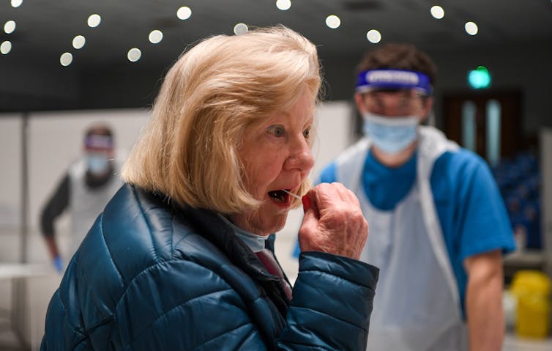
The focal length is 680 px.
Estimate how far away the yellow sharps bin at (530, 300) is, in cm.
325.8
